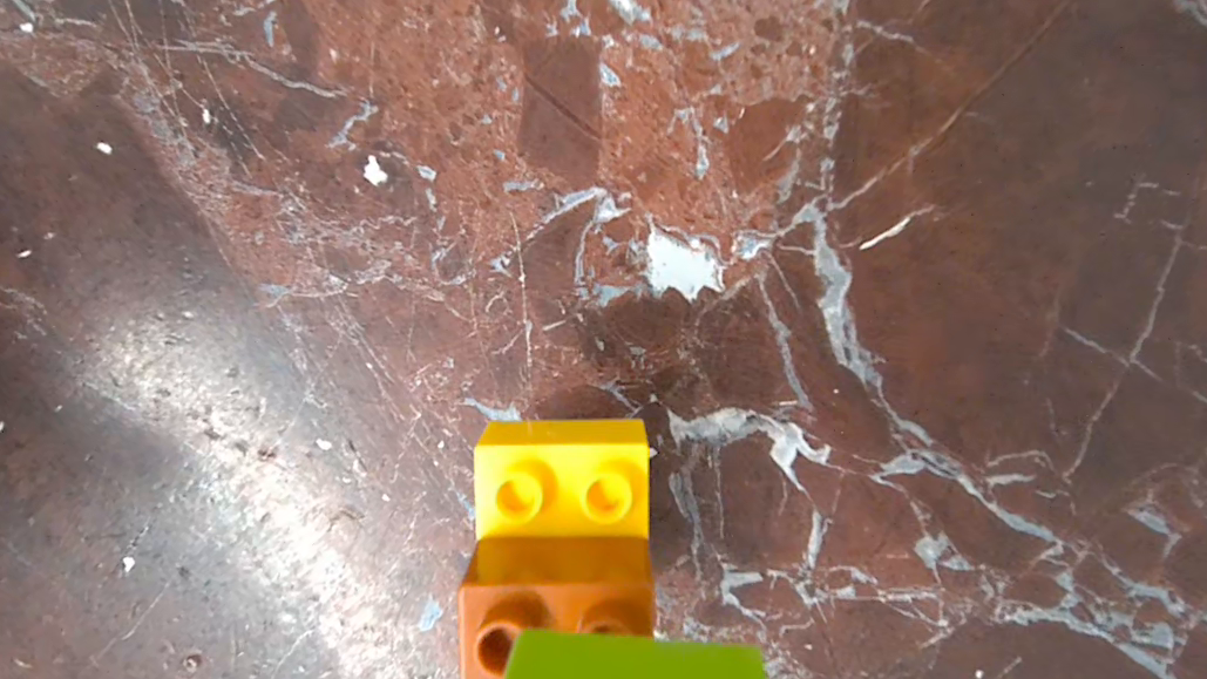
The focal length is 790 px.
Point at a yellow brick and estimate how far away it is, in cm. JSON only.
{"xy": [557, 473], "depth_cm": 14.6}
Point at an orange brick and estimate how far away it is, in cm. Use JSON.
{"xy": [542, 585], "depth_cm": 13.0}
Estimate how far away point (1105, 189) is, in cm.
20.0
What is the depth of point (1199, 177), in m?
0.20
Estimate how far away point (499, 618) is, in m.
0.13
